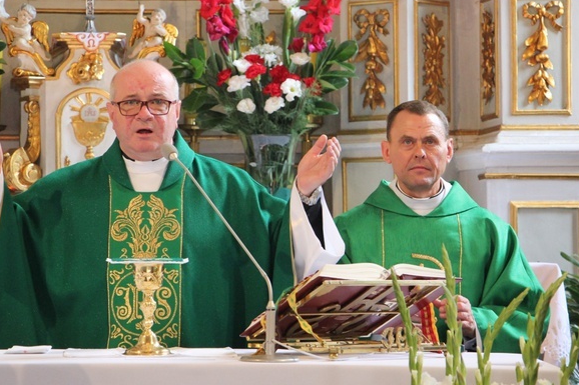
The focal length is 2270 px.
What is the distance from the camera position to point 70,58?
11333 millimetres

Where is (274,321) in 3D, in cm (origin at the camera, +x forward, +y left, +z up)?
(600, 4, -34)

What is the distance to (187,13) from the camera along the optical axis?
12.5m

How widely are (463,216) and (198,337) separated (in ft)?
4.73

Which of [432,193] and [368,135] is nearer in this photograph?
[432,193]

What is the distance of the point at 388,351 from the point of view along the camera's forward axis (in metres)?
6.12

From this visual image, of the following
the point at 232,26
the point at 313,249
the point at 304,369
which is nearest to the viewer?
the point at 304,369

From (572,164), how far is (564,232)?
357 mm

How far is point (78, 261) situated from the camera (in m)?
8.15

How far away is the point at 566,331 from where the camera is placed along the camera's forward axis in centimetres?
844

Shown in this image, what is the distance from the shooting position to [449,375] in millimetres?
3396

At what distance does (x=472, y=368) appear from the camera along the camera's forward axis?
535 centimetres

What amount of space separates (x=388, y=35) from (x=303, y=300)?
6.01 metres

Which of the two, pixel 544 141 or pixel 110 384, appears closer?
pixel 110 384

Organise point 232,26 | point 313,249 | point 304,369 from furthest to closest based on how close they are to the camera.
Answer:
point 232,26 > point 313,249 > point 304,369

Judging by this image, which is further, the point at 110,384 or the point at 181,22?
the point at 181,22

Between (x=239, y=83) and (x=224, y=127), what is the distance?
0.62 metres

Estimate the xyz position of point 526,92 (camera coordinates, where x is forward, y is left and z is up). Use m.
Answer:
(11.70, -1.22, 0.52)

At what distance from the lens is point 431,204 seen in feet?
29.5

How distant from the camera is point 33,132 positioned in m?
11.4

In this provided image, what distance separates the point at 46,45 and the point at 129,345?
152 inches

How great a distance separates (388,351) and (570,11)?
5852 mm

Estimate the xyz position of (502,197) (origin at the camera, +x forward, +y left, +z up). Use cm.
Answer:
(1147, -108, -3)
